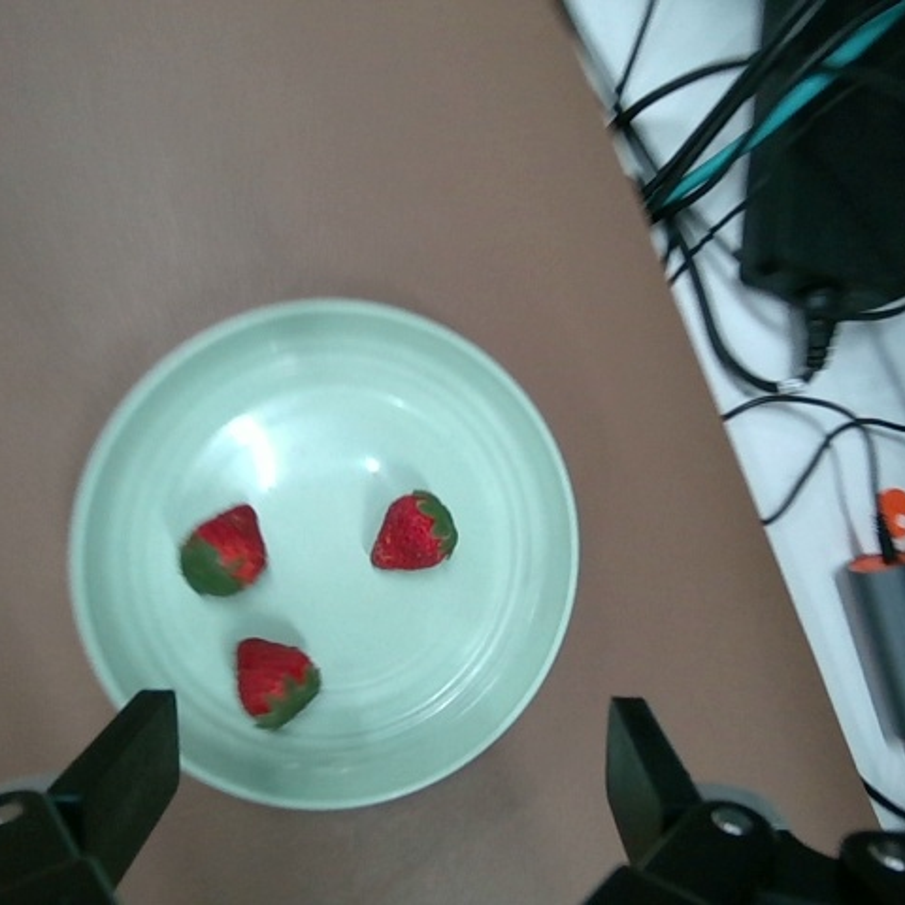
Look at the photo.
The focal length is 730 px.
Question: how wide the strawberry at pixel (419, 536) is in centimetres? Reply in plain English.
Answer: A gripper closing on the strawberry at pixel (419, 536) needs an opening of about 3.1 cm.

